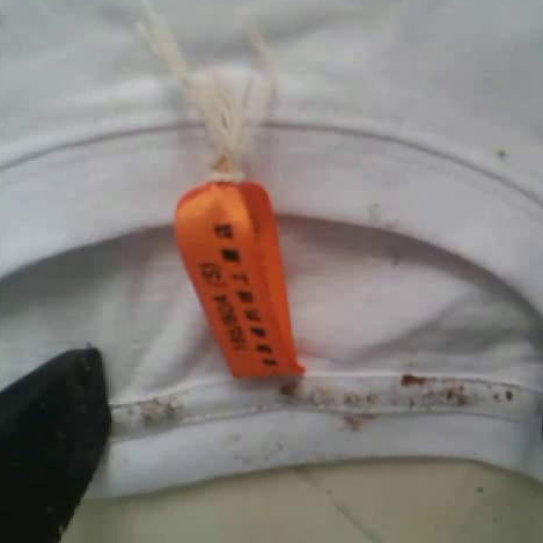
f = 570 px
After turning this image a quarter turn counterclockwise, is the collar at (418, 395) above or below the orange neck tag at (239, 277)? Return JSON.
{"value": "above"}
Is it wrong to say the orange neck tag at (239, 277) isn't to the right of the collar at (418, 395)? Return JSON.
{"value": "no"}
In standard image coordinates, where y grows downward, which of the orange neck tag at (239, 277) or the collar at (418, 395) has the smaller y value? Return JSON.
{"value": "the orange neck tag"}
